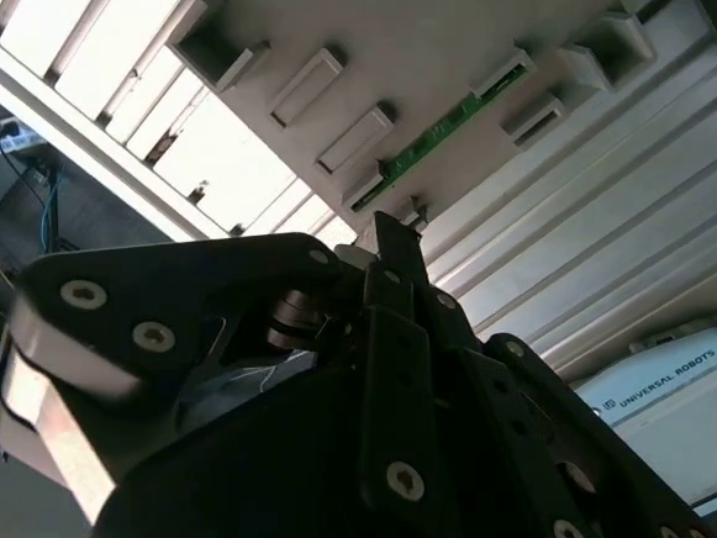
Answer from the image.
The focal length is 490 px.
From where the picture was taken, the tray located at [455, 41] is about 29.7 centimetres away.
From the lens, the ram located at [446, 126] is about 30.9 centimetres away.
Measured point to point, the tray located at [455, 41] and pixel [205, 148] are 18.1 centimetres apart.
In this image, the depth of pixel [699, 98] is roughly 31.5 centimetres.
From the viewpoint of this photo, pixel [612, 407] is 40.0 centimetres away.
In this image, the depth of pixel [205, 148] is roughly 34.3 centimetres.
